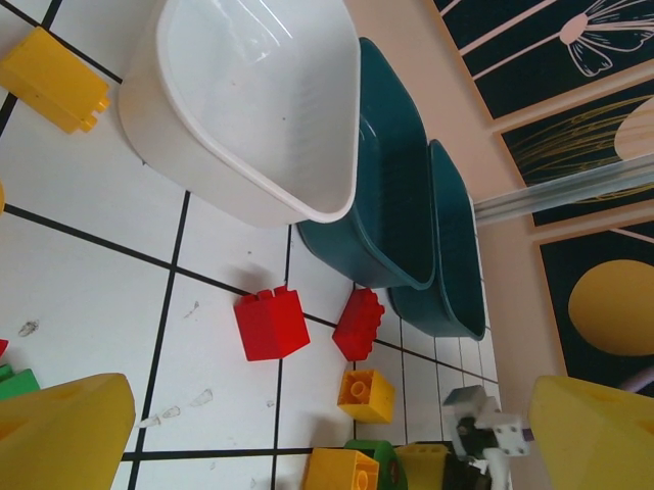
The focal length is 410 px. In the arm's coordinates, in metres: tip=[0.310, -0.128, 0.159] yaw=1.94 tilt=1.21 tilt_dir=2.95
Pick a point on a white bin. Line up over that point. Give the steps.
White bin: at (204, 153)
Spot straight below the gripper: (44, 414)
Error right in the image: about 0.018 m
Error up in the image: about 0.125 m
Image right, in the arm's axes = (cos(yaw), sin(yaw)) = (cos(1.94), sin(1.94)) = (-0.361, 0.933)
Image up, in the arm's axes = (-sin(yaw), cos(yaw)) = (-0.933, -0.361)
Move = error right * image right + error up * image up = 0.018 * (-0.361, 0.933) + 0.125 * (-0.933, -0.361) = (-0.123, -0.028) m
Goal = tip + move = (0.310, -0.128) + (-0.123, -0.028) = (0.187, -0.156) m
Length of the move = sqrt((-0.123)^2 + (-0.028)^2) = 0.126 m
Lined up before moving (within 0.02 m)? 0.126 >= 0.02, so no
